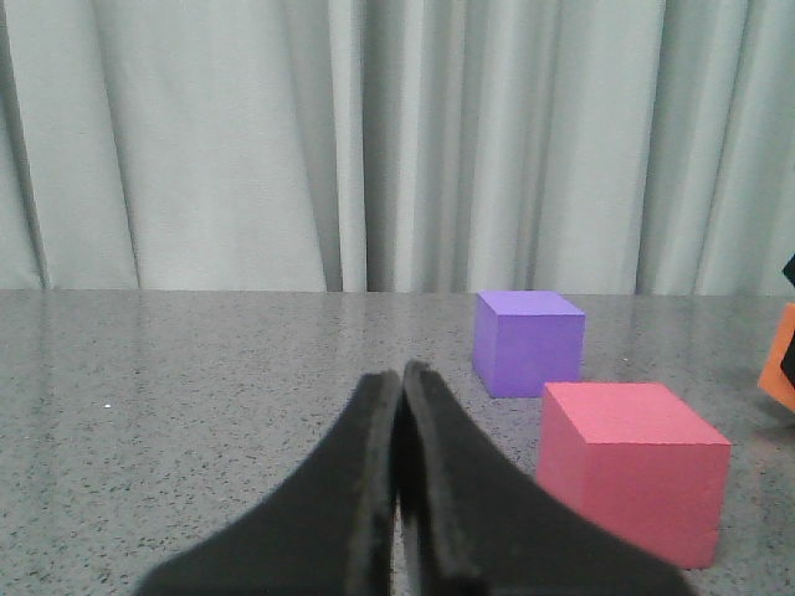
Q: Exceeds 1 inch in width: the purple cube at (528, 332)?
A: yes
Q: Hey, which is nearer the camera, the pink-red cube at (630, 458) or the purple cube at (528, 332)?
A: The pink-red cube.
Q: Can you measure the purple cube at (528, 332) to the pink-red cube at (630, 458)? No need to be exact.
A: Roughly 7 inches.
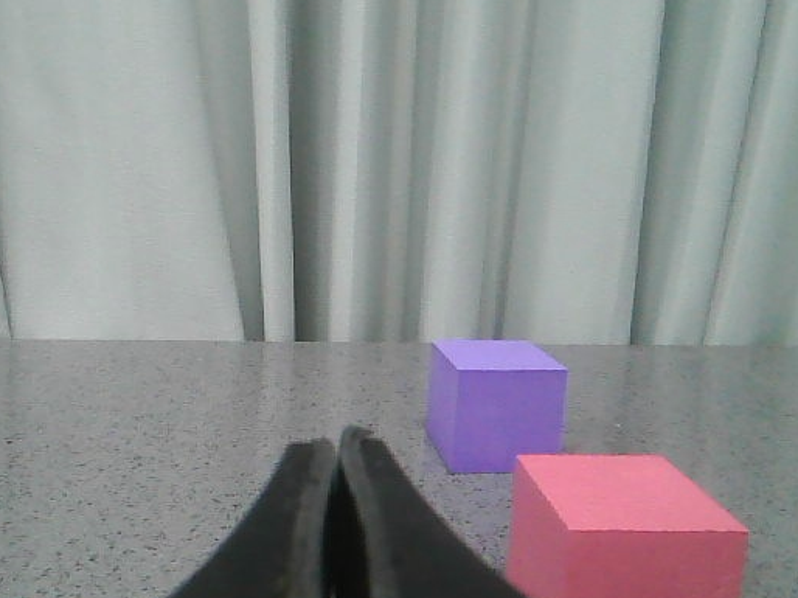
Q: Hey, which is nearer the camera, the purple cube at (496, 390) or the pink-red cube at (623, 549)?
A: The pink-red cube.
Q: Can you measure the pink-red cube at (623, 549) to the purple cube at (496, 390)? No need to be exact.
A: Roughly 7 inches.
